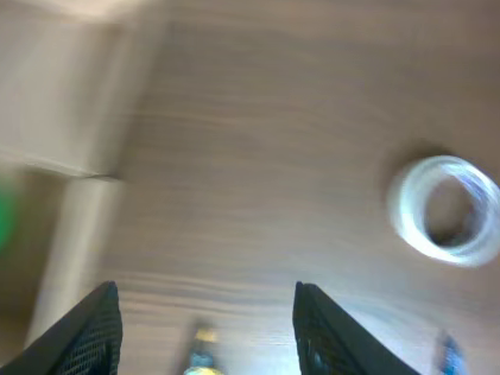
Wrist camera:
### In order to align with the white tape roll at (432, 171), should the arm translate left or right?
Right.

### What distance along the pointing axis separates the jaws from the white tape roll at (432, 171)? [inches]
10.5 in.

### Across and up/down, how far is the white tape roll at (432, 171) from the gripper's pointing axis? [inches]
Right by 8.6 in / down by 3.7 in.

